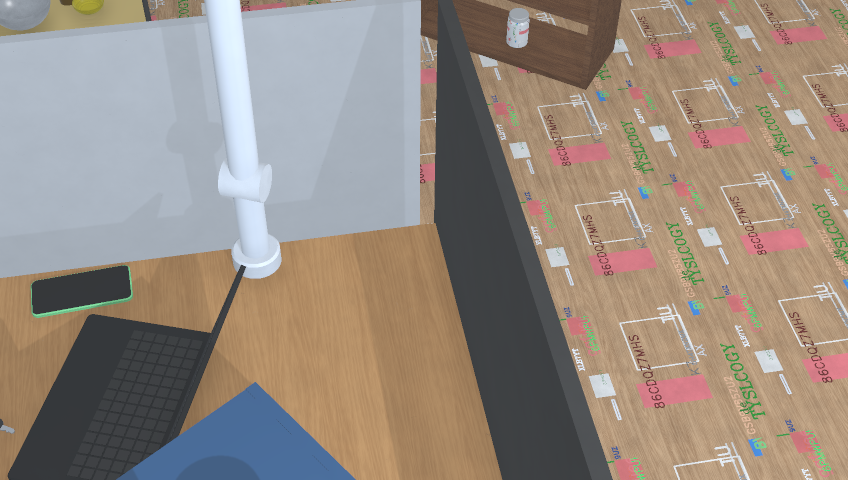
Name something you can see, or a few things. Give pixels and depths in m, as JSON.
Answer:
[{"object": "laptop", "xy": [117, 398], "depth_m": 1.709}]

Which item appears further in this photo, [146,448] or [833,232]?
[833,232]

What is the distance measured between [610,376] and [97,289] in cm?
120.3

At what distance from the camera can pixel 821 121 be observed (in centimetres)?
316.7

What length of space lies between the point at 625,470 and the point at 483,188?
1124 mm

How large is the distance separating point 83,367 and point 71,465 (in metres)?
0.17

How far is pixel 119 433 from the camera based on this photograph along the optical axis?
5.471ft

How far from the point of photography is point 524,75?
3294 millimetres

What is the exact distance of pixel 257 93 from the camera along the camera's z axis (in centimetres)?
203.2

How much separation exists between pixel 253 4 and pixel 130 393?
2.03 metres

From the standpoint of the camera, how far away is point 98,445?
1.66 m

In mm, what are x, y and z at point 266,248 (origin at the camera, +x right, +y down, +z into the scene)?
(-254, 14, 1870)

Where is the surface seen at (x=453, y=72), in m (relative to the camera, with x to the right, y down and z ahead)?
(0.041, -0.232, 1.605)

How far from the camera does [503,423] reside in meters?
1.57

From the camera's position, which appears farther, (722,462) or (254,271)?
(722,462)

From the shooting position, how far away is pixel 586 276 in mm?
2779

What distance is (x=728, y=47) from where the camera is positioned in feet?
11.11

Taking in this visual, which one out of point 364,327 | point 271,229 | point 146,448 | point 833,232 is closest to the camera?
point 146,448
